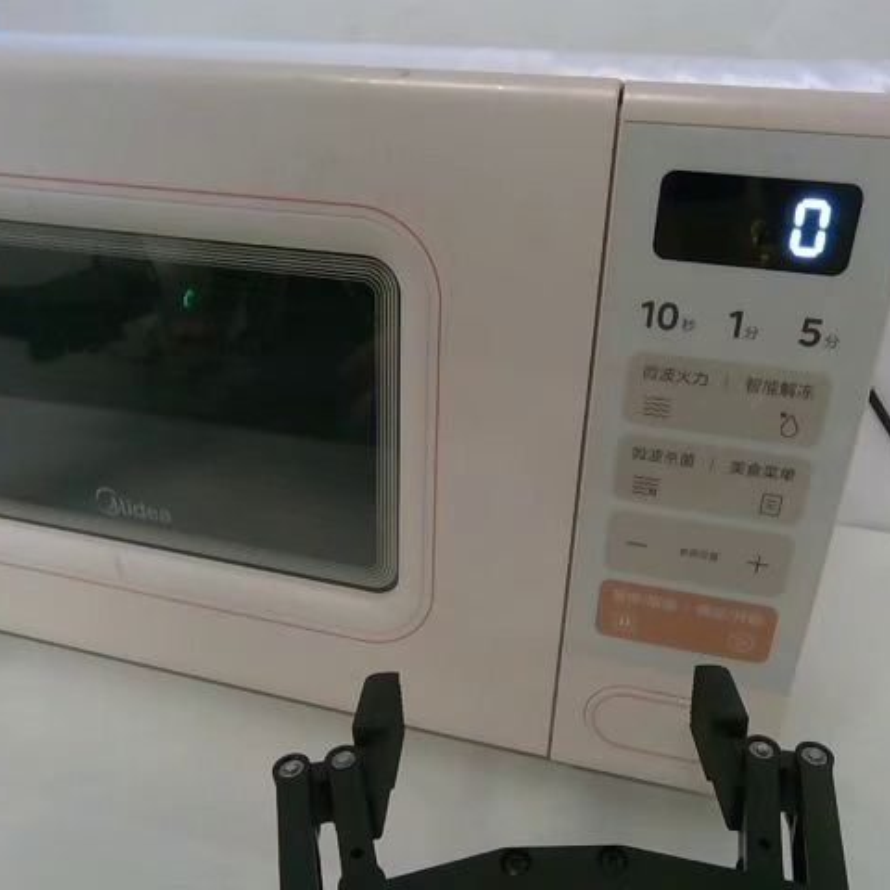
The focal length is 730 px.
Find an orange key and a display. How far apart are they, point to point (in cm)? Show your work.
Orange key: at (692, 618), depth ≈ 24.7 cm
Display: at (759, 225), depth ≈ 19.9 cm
Offset in the image plane ≈ 11.9 cm
Depth offset = 24.7 − 19.9 = 4.8 cm
Total distance = √(offset in the image plane² + depth offset²) = √(11.9² + 4.8²) = 12.8 cm
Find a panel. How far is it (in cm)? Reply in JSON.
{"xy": [727, 427], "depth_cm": 22.1}
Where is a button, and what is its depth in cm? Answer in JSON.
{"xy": [648, 712], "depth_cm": 26.5}
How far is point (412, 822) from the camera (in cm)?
27.4
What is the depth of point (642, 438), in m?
0.229
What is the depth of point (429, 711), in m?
0.291
